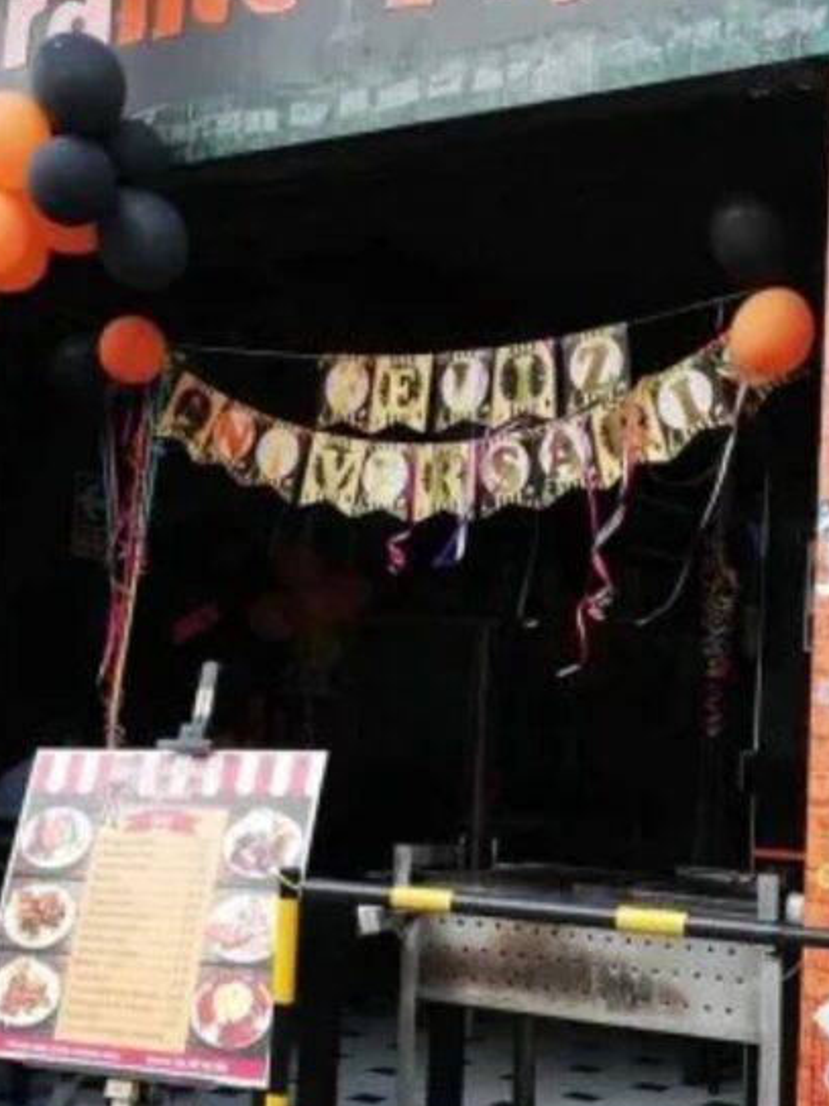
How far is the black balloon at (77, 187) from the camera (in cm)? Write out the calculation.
Edge pixels: (71, 136), (71, 227)
Physical size: about 24.5 cm
Size in the image = 227 - 136 = 91 px
Focal length: about 1770 px
Distance = focal length * physical size / size in the image = 1770 * 24.5 / 91 = 476.5 cm
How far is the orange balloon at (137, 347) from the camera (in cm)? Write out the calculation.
Edge pixels: (95, 352), (170, 352)
Physical size: about 23.5 cm
Size in the image = 170 - 95 = 75 px
Distance = focal length * physical size / size in the image = 1770 * 23.5 / 75 = 554.6 cm
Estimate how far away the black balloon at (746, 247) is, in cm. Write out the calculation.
Edge pixels: (745, 195), (745, 287)
Physical size: about 23.9 cm
Size in the image = 287 - 195 = 92 px
Distance = focal length * physical size / size in the image = 1770 * 23.9 / 92 = 459.8 cm
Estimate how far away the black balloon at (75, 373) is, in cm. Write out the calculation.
Edge pixels: (80, 334), (80, 404)
Physical size: about 23.3 cm
Size in the image = 404 - 334 = 70 px
Distance = focal length * physical size / size in the image = 1770 * 23.3 / 70 = 589.2 cm
